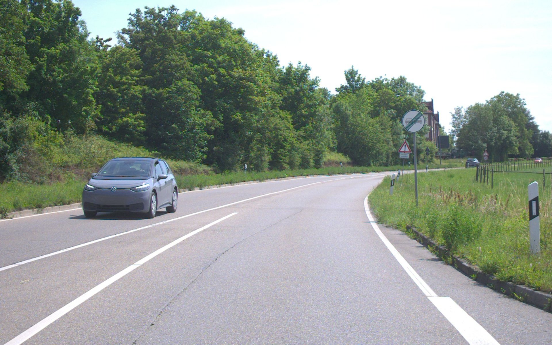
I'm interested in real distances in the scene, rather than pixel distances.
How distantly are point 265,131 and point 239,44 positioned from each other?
7.37 meters

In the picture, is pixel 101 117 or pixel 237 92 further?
pixel 237 92

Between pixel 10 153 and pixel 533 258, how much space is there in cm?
3043

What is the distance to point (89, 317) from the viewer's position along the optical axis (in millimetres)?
9524

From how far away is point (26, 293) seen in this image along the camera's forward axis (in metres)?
11.1

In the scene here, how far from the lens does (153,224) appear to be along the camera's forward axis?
23033mm

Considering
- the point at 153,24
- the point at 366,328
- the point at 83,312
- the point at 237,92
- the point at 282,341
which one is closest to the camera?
the point at 282,341

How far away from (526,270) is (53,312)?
5.30 metres

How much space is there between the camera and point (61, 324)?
29.8 feet

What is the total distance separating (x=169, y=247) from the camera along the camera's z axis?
17202 millimetres

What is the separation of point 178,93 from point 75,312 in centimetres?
5717

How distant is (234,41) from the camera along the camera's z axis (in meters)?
77.6

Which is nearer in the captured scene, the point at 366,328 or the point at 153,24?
the point at 366,328

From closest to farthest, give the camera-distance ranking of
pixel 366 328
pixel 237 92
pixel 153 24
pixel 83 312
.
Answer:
pixel 366 328 < pixel 83 312 < pixel 153 24 < pixel 237 92

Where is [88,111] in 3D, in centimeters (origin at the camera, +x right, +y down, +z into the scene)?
(-1036, -322, 5513)

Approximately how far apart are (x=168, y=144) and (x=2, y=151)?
31.6 m

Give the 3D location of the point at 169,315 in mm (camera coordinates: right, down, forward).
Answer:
(-1032, 1436, 9720)

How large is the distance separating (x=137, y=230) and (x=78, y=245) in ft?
12.2

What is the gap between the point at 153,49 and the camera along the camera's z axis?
6975cm

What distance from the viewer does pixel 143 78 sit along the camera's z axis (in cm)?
6678

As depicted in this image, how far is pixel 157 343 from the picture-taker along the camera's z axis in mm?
8247

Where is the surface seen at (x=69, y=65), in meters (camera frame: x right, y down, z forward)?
(-11.46, -5.74, 55.12)

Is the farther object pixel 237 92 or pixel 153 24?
pixel 237 92
